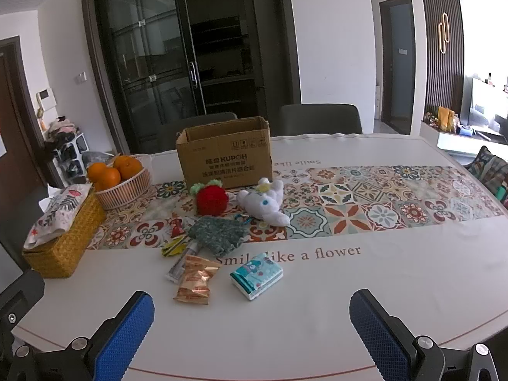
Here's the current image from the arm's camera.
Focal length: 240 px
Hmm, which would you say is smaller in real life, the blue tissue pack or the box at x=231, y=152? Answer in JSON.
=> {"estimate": "blue tissue pack"}
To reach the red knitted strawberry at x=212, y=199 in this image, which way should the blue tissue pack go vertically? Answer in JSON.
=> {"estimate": "up"}
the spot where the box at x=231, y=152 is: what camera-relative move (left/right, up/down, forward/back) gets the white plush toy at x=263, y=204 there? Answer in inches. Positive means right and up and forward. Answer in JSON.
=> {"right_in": -3, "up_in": 5, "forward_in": 3}
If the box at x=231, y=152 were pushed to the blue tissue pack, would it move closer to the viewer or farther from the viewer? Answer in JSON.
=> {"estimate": "closer"}
